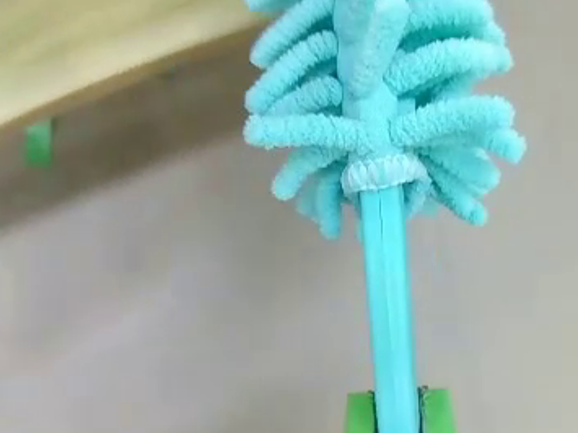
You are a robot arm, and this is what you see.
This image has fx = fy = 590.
Of the teal fluffy duster located at (368, 36) and pixel (88, 347), the camera is closer to the teal fluffy duster located at (368, 36).
The distance between the camera and pixel (91, 256) comes out to 37.7 centimetres.
Pixel (207, 46) is at a depth of 24.5 centimetres.
